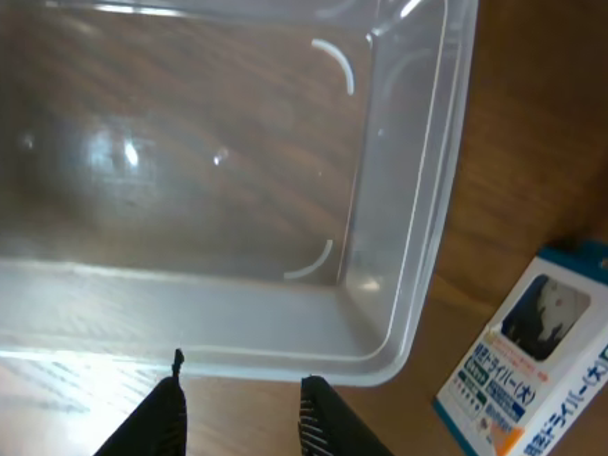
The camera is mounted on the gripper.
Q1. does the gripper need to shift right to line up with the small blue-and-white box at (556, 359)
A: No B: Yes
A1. B: Yes

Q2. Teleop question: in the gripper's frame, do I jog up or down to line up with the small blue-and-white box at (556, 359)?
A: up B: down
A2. B: down

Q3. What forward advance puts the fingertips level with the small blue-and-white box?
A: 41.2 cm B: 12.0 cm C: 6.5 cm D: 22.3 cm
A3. B: 12.0 cm

